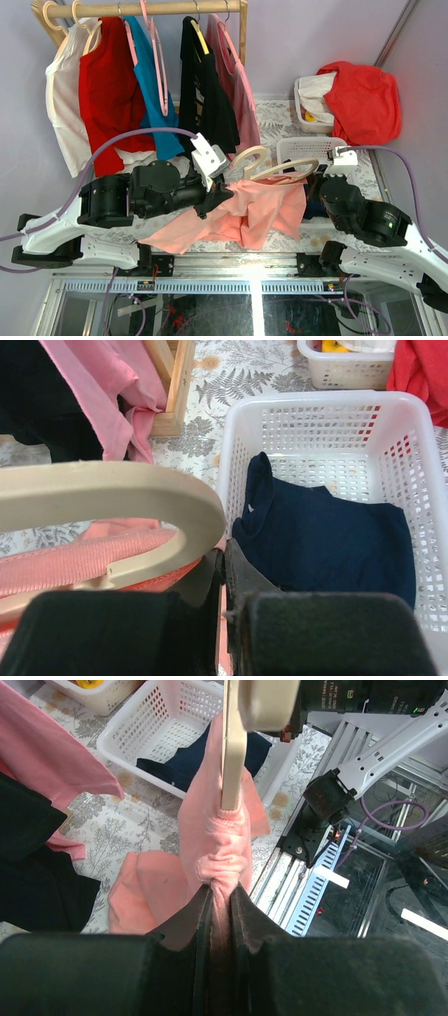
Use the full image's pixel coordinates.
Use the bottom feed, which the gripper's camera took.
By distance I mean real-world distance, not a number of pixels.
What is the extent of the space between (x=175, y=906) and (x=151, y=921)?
0.051 meters

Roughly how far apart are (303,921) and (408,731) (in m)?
0.371

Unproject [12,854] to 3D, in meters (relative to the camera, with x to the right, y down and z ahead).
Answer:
(-0.225, 0.003, 0.283)

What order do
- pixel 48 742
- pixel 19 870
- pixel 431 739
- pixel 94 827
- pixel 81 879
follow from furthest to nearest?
pixel 94 827 > pixel 81 879 > pixel 431 739 > pixel 19 870 > pixel 48 742

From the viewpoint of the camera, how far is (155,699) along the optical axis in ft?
1.968

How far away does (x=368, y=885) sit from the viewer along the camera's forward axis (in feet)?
1.870

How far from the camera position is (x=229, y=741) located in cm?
9.9

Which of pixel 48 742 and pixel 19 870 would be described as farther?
pixel 19 870

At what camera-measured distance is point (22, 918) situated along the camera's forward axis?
446 millimetres

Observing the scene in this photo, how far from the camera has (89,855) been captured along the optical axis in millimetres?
549

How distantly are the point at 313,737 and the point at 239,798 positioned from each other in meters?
0.657

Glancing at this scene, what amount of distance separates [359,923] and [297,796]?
0.304 metres

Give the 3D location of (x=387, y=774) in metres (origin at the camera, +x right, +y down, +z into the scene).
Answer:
(0.427, -0.202, 0.706)

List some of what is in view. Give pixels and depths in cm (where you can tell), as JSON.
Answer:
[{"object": "t-shirt", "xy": [218, 842], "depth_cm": 13.2}, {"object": "hanger", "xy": [233, 757]}]

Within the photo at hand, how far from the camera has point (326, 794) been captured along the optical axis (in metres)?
0.477

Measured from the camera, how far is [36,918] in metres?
0.449

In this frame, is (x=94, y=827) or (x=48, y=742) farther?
(x=94, y=827)

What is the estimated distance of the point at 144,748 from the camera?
0.629 meters
